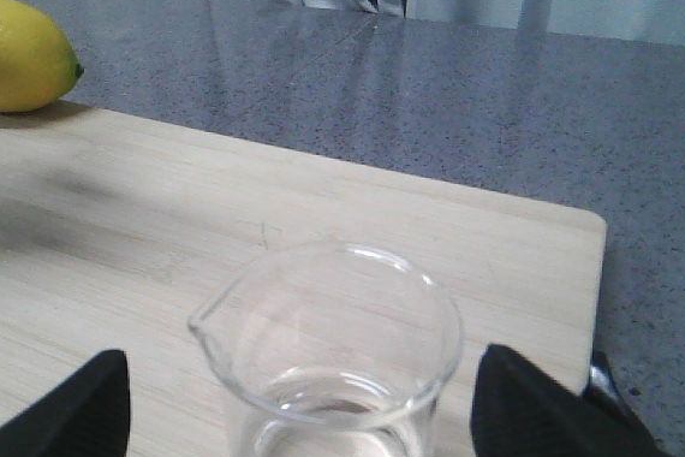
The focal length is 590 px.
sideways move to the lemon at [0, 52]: left by 15.7 cm
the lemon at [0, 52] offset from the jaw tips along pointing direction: 22.1 cm
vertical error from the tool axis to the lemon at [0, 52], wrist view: up by 4.9 cm
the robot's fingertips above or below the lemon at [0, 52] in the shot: below
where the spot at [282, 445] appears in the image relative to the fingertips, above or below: below
